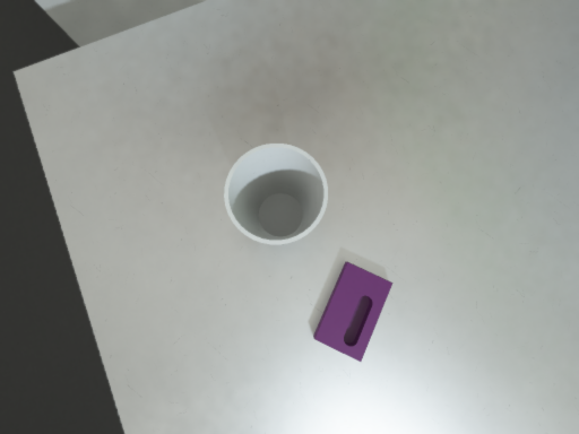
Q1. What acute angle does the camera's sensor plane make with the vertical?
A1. 81 deg

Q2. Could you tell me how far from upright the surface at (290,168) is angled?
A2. 7 deg

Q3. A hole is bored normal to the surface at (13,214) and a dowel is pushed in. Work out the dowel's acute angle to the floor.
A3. 90 deg

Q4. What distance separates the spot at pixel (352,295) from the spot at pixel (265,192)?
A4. 0.132 m

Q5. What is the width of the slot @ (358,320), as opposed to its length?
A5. 0.014 m

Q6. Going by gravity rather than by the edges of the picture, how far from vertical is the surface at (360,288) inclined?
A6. 90 deg

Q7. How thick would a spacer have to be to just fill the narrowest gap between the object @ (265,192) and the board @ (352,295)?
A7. 0.055 m

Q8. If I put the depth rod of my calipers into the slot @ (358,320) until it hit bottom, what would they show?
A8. 0.012 m

